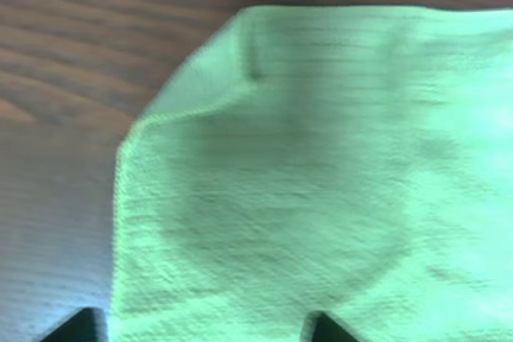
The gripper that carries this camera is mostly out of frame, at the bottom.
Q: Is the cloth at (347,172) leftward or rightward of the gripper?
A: right
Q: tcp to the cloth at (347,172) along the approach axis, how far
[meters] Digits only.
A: 0.11
